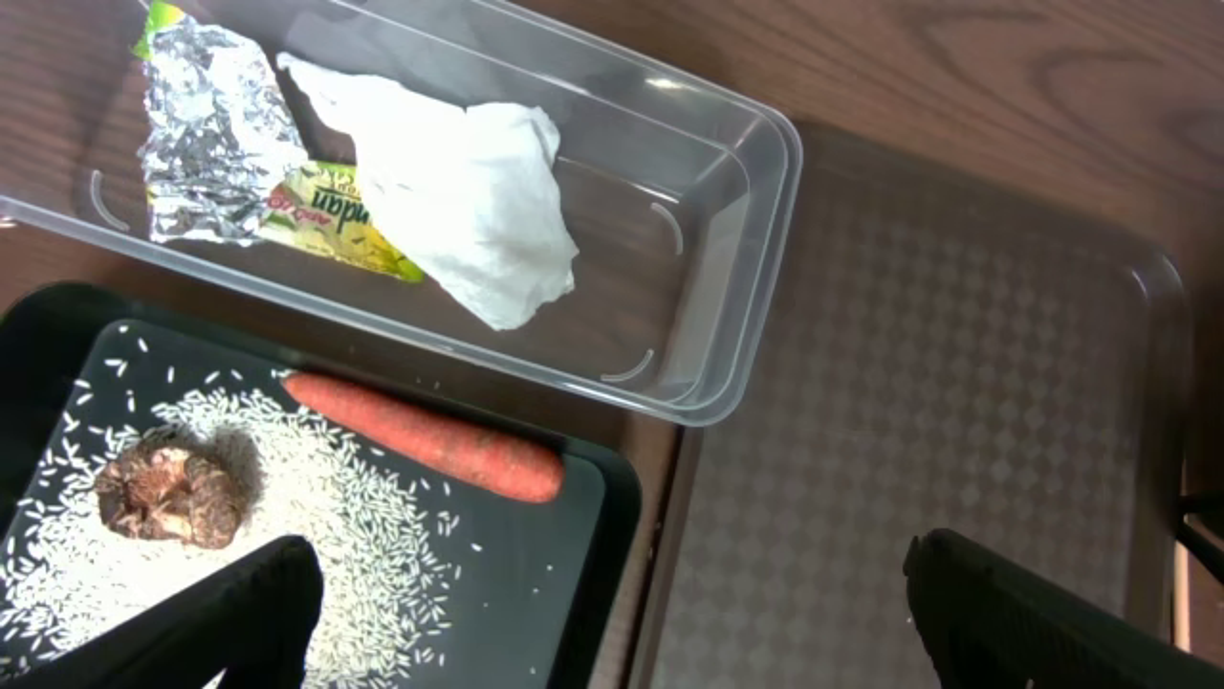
Measured across, the carrot comes to 2.3 cm.
The maximum extent of the carrot is roughly 13.4 cm.
The photo places the foil wrapper at a depth of 28.2 cm.
